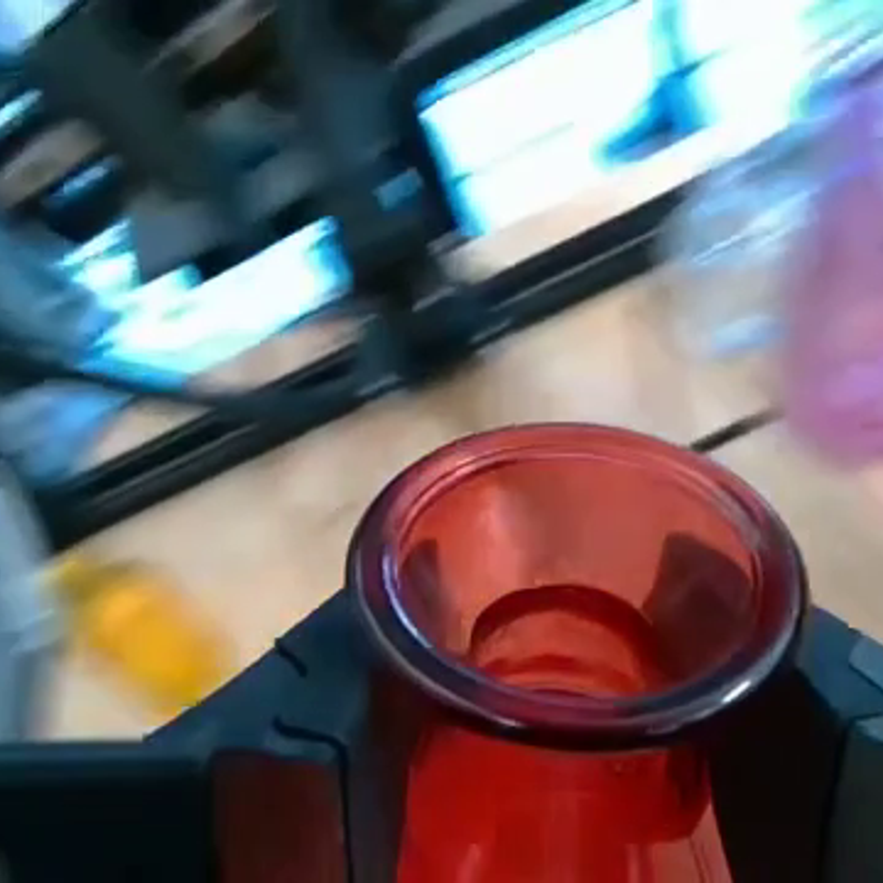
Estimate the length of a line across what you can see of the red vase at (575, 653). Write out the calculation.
True size ≈ 3.6 cm
Edge pixels: (381, 653), (786, 653)
Apparent size = 786 - 381 = 405 px
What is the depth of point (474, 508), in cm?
9.3
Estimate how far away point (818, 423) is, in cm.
31.6
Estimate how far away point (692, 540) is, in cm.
8.7
